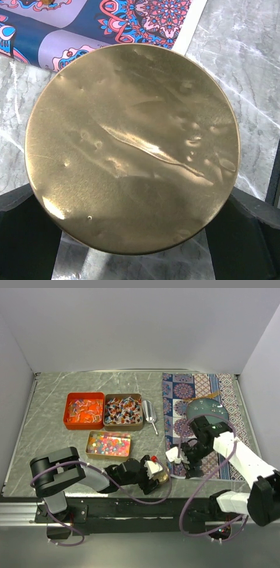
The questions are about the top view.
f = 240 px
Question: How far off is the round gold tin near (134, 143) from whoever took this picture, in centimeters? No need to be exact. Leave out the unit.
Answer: 9

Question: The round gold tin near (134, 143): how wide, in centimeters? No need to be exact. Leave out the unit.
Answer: 8

